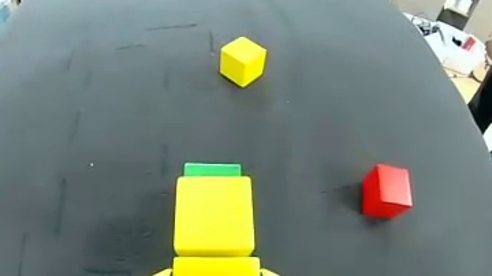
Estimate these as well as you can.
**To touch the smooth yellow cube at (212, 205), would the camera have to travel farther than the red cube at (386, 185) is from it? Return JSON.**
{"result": "no"}

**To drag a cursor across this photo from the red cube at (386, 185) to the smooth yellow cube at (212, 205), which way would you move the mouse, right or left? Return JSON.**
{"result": "left"}

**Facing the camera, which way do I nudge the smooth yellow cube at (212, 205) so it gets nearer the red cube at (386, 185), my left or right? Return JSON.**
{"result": "left"}

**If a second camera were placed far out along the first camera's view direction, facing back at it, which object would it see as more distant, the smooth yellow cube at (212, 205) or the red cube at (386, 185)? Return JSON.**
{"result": "the smooth yellow cube"}

